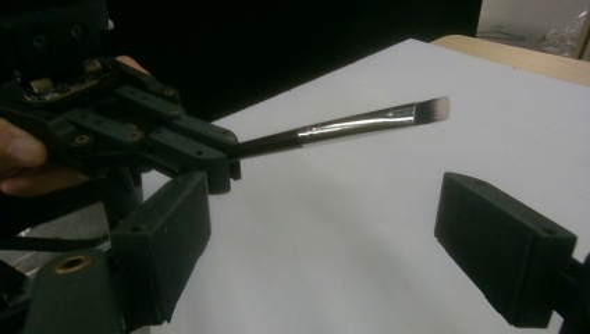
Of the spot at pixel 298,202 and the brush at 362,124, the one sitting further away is the spot at pixel 298,202.
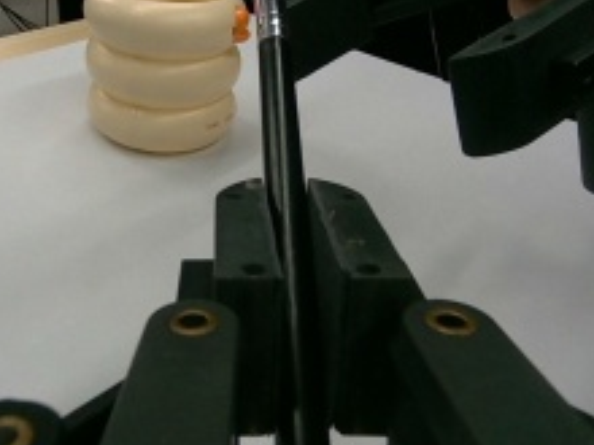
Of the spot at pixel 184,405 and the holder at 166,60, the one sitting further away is the holder at 166,60.
